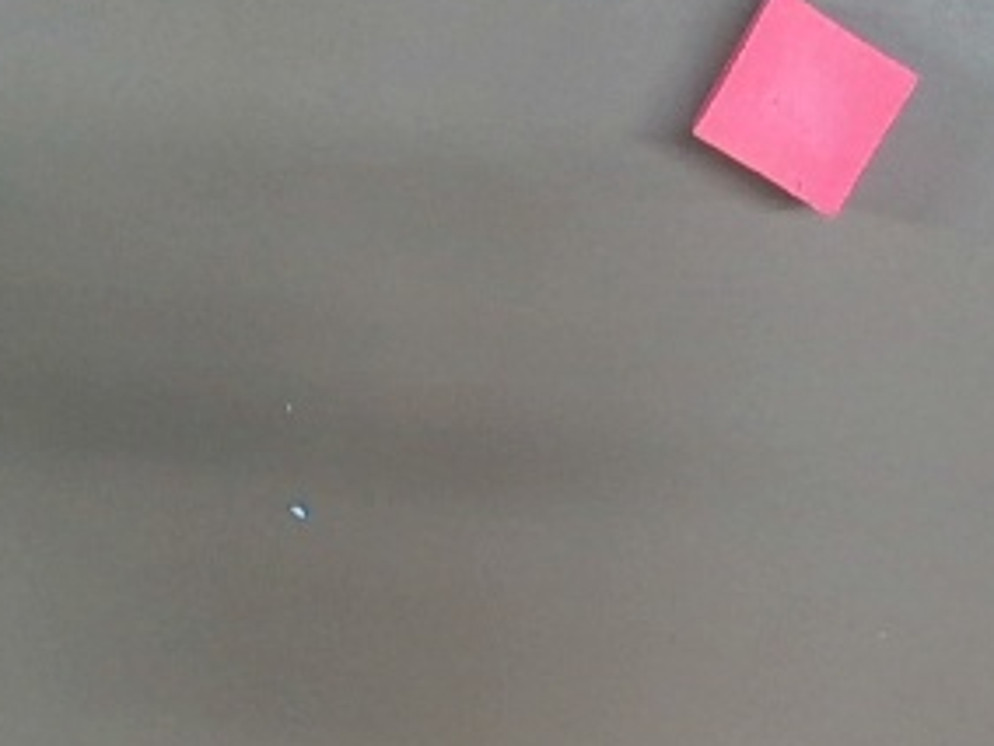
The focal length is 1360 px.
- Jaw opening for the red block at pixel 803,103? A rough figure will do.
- 6cm.
